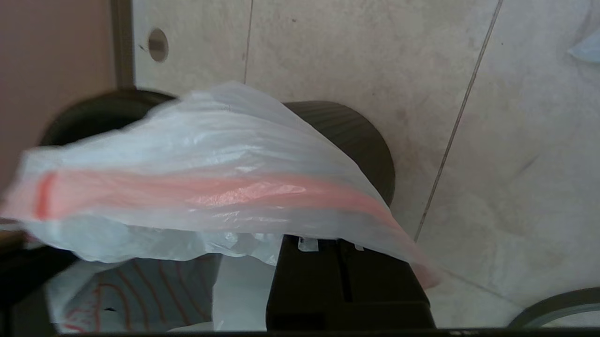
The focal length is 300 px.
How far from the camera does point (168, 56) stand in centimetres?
55.6

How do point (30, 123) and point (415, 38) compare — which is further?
point (30, 123)

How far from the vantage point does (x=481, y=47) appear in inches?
11.47

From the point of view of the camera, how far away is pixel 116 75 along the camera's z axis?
602 millimetres

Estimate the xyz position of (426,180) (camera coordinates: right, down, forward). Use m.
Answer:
(0.145, 0.013, 0.348)

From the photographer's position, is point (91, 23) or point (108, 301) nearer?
point (108, 301)

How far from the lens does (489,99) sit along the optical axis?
297 mm

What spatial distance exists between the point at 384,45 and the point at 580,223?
26.0cm

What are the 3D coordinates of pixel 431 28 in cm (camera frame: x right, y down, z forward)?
(13.5, -14.6, 31.2)

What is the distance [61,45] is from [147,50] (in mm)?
133

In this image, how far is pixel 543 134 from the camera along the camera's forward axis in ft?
0.917

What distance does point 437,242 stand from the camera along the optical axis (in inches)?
14.02

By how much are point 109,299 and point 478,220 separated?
0.363 metres

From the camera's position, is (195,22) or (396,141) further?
(195,22)

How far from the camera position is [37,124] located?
526 mm

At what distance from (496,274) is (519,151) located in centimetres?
13.7

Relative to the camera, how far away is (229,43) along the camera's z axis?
469 millimetres
